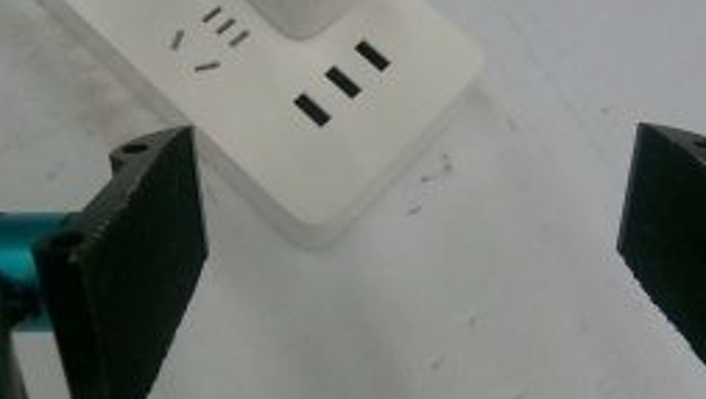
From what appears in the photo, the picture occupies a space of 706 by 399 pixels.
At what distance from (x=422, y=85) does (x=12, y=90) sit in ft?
0.473

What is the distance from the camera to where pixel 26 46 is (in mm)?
222

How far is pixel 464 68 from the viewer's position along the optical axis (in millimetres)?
199

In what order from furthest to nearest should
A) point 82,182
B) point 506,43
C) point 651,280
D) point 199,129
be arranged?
1. point 506,43
2. point 82,182
3. point 199,129
4. point 651,280

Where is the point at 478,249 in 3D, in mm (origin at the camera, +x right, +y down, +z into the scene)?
(44, 18, 212)

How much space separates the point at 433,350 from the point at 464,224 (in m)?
0.045

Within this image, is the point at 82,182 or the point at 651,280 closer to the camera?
the point at 651,280

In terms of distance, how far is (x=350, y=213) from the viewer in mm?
195

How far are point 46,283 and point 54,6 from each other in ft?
0.578

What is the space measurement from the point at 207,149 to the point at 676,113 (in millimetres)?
180

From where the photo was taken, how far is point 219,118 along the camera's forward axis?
0.614ft

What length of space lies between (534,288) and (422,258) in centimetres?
4.0

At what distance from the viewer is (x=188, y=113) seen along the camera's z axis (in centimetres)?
18.7

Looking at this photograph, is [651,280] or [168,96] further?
[168,96]

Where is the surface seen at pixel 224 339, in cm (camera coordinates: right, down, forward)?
(-4.1, 4.5, 19.5)

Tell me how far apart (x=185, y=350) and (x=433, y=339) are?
0.080m

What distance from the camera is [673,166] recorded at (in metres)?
0.095

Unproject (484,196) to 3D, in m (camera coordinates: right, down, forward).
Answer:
(0.047, -0.001, 0.218)

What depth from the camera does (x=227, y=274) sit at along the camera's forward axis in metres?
0.202

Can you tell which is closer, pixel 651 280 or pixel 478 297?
pixel 651 280

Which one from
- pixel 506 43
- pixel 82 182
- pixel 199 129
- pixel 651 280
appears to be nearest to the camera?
pixel 651 280

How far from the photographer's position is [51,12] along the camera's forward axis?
8.91 inches

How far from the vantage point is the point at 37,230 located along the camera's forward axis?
0.272 feet
